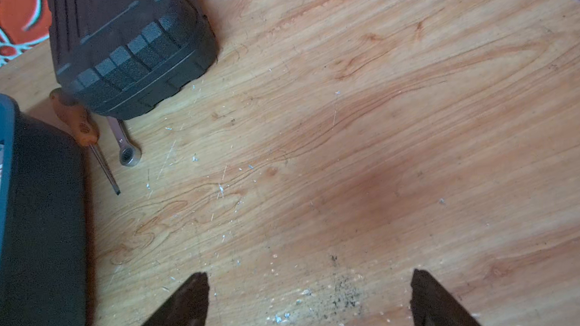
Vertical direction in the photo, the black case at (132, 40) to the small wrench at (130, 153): down.
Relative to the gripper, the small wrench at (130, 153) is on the left.
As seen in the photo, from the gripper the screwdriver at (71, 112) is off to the left.
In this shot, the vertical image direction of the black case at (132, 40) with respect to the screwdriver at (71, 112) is up.
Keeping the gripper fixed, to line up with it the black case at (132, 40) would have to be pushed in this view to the right.
